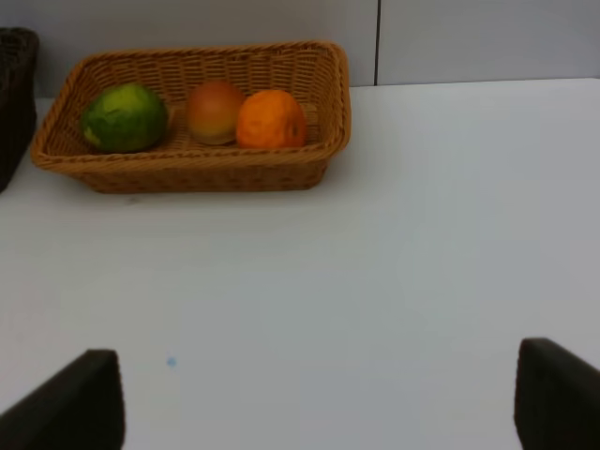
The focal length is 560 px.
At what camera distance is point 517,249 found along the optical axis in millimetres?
506

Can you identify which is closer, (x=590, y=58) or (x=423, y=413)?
(x=423, y=413)

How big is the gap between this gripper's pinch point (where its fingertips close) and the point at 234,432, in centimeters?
30.3

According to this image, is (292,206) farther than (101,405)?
Yes

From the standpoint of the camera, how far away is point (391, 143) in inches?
24.55

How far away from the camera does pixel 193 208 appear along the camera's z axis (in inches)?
22.17

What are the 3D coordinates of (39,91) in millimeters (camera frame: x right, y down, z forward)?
(-324, -174, 718)

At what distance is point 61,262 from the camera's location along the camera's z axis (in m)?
0.520

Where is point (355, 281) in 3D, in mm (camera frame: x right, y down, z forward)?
(50, 45, 488)

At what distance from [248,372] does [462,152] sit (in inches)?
13.27

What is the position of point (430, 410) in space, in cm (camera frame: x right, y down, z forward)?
(9.4, 12.8, 40.2)

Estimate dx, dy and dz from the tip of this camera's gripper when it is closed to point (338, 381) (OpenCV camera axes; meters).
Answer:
(0.026, 0.082, 0.302)

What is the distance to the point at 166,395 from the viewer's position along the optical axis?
16.54 inches

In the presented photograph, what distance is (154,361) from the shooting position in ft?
1.449

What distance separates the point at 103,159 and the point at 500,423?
1.301 feet

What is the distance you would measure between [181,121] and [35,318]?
0.286m

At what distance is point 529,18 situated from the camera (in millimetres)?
638

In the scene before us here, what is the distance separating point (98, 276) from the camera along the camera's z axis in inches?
19.91

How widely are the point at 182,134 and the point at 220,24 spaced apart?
133 millimetres

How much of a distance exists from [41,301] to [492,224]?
1.339ft

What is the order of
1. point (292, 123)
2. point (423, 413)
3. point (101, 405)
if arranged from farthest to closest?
point (292, 123)
point (423, 413)
point (101, 405)

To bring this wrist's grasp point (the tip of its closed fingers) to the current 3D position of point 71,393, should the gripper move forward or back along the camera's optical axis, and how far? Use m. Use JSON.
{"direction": "back", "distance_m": 0.022}

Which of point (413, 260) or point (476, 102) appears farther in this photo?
point (476, 102)

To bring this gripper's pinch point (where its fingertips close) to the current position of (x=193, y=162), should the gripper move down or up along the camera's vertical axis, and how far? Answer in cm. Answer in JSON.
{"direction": "up", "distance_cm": 9.1}

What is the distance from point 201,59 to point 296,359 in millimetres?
378

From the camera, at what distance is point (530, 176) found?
0.574 m

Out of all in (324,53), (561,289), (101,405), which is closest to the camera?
(101,405)
